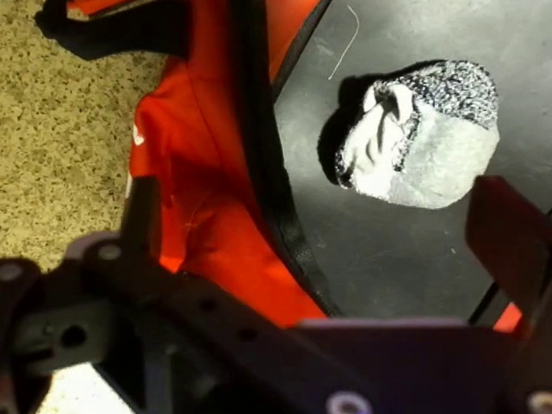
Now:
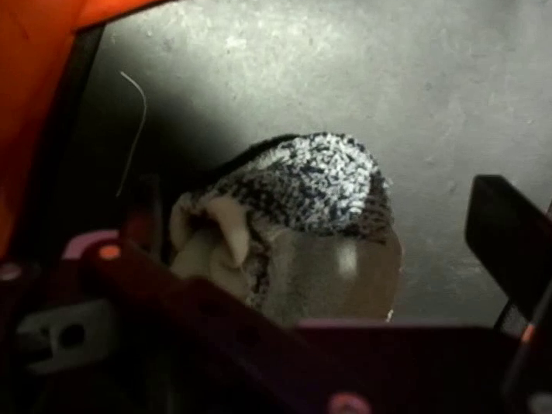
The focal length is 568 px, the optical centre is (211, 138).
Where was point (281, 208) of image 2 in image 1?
[431, 97]
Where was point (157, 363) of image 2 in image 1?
on the gripper
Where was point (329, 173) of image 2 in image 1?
[463, 83]
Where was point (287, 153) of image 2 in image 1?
[440, 69]
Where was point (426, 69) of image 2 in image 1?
[545, 32]
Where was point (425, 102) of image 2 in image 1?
[538, 53]
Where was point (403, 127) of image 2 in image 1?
[519, 67]
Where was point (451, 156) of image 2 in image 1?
[548, 91]
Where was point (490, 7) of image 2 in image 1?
out of view
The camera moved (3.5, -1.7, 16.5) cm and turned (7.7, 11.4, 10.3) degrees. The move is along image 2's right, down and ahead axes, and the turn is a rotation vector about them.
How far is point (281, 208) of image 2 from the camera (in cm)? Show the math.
In image 1: (431, 97)
Lens distortion: small
With the camera's turn undone = (431, 97) rotated by (-7.7, -11.4, -10.3) degrees = (305, 147)
Disparity in y = 147 − 208 = -61 px
Pixels from centre = 147 − 138 = 9 px
Depth = (focal length × move down − pixels from centre × move ahead) ÷ disparity = (568 × (-1.7) − 9 × 16.5) ÷ (-61) = (-965.6 − 148.5) ÷ (-61) = -1114.1 ÷ (-61) = 18.3 cm
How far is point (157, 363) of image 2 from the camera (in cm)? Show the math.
In image 1: it moves with the camera, so can't triangulate
Estimated depth ≈ 9.6 cm
